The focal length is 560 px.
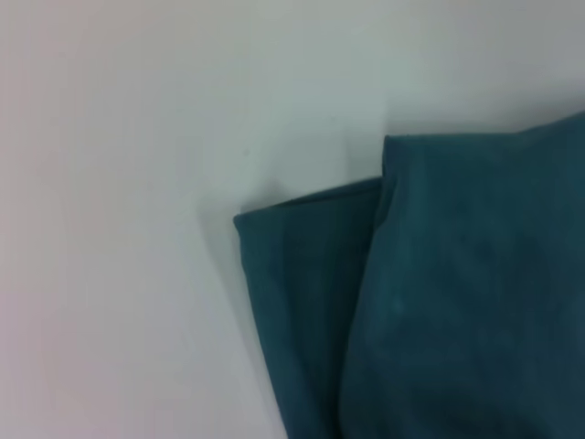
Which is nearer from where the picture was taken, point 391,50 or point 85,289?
point 85,289

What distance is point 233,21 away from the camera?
0.226m

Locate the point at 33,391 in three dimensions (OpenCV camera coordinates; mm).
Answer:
(-86, 58, 192)

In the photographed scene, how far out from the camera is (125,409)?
0.195 meters

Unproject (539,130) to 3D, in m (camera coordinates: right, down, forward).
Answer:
(0.100, -0.037, 0.221)

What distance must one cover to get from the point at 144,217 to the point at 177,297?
0.106 feet

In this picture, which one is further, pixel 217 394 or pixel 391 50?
pixel 391 50

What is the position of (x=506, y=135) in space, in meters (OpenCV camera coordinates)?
(0.086, -0.034, 0.220)

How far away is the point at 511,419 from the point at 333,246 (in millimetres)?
90

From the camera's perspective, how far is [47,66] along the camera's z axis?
21.3 cm

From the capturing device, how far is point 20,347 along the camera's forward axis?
194mm

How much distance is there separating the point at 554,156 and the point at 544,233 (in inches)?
1.20

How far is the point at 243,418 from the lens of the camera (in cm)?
20.0

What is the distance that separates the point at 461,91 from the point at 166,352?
15.8cm

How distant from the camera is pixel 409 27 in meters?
0.237

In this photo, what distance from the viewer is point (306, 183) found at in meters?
0.218

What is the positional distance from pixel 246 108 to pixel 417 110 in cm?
7.0

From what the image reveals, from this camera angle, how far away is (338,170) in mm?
221

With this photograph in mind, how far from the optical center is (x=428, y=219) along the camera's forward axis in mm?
202

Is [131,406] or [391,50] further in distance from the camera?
[391,50]

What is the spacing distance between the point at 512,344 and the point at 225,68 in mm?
153
